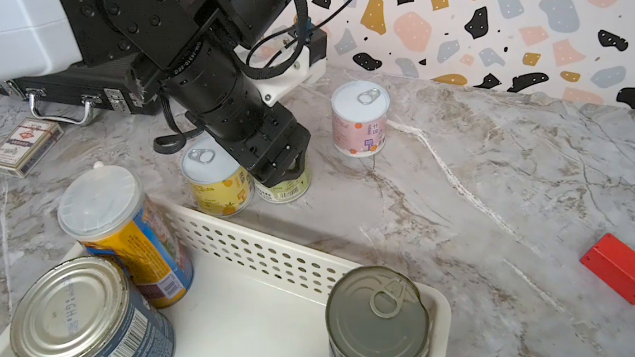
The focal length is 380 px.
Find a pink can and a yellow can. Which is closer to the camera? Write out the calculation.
Pink can: pixel (358, 101), depth: about 48.6 cm
Yellow can: pixel (220, 181), depth: about 42.0 cm
Comparison: 42.0 < 48.6
Answer: yellow can
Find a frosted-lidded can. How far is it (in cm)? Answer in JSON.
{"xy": [108, 213], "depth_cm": 29.5}
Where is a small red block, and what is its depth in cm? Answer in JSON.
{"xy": [615, 262], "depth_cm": 36.9}
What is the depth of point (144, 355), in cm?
31.8
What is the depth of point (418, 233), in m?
0.436
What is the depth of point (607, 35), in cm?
50.1
